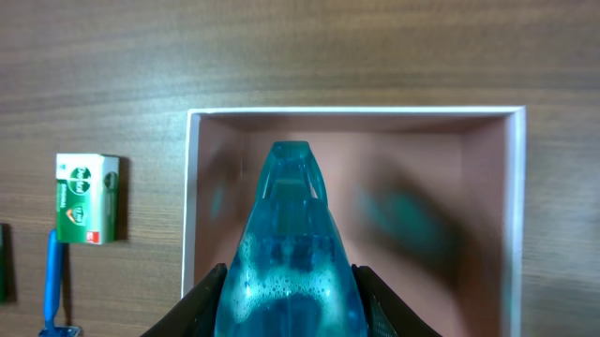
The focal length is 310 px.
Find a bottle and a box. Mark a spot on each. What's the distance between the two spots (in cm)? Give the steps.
Bottle: at (291, 298), depth: about 6.3 cm
Box: at (86, 171), depth: about 28.7 cm
Difference in the image plane: about 20.0 cm
Depth difference = 28.7 - 6.3 = 22.4 cm
Straight-line distance = sqrt(difference in the image plane^2 + depth difference^2) = sqrt(20.0^2 + 22.4^2) = 30.0 cm
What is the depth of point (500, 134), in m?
0.17
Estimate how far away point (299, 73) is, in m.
0.28
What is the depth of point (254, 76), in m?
0.29
